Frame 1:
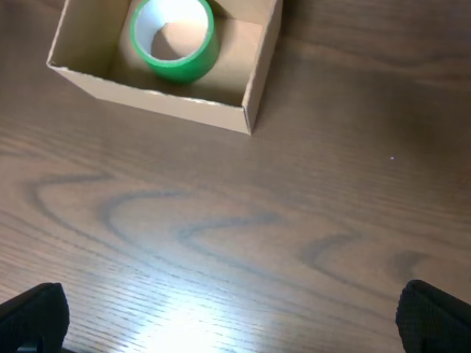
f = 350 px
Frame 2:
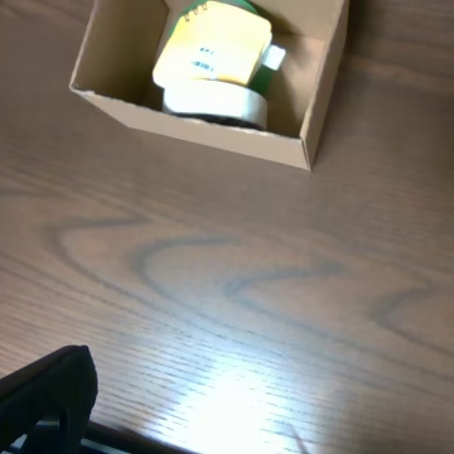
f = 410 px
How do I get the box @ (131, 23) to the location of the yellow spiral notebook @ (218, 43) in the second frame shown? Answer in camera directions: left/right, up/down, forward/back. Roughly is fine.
9 cm right, 5 cm down, 6 cm back
